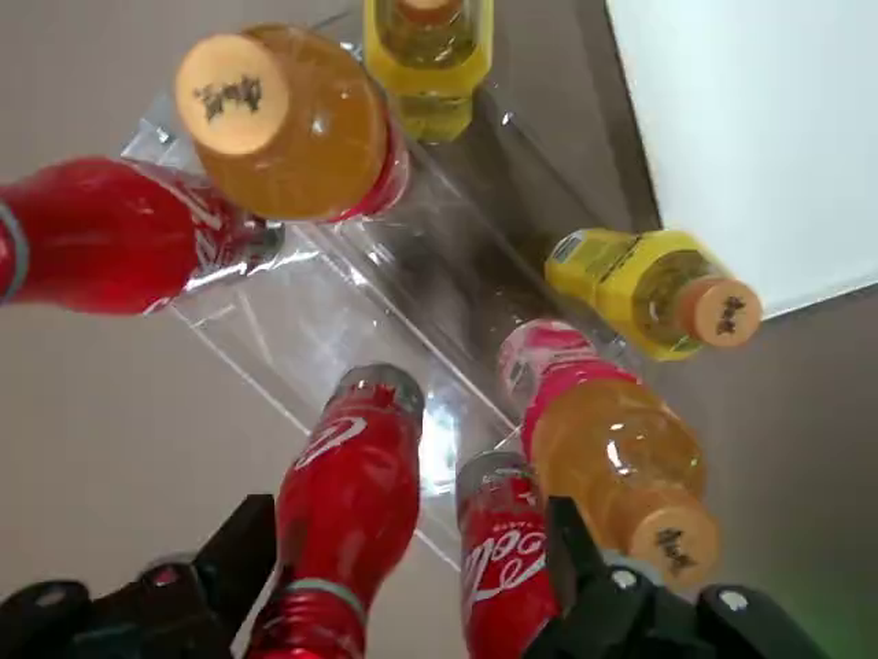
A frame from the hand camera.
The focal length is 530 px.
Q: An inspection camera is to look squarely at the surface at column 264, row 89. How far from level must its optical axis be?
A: 85°
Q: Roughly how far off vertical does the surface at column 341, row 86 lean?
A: 24°
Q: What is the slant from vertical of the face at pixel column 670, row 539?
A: 81°
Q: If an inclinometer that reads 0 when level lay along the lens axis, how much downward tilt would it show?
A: 78°
